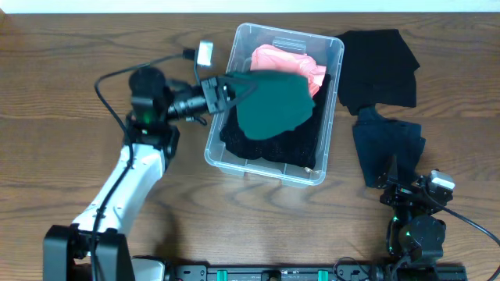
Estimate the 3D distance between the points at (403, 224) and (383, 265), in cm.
10.0
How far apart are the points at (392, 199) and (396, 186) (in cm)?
3.5
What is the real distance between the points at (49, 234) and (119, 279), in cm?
9.9
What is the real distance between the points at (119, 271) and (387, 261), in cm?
52.0
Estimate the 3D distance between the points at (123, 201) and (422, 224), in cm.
47.2
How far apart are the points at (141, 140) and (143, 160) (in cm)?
5.0
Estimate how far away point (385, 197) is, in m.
0.713
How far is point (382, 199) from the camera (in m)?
0.725
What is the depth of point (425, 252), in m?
0.568
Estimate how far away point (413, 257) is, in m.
0.603
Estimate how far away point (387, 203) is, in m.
0.730
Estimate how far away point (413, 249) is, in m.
0.602
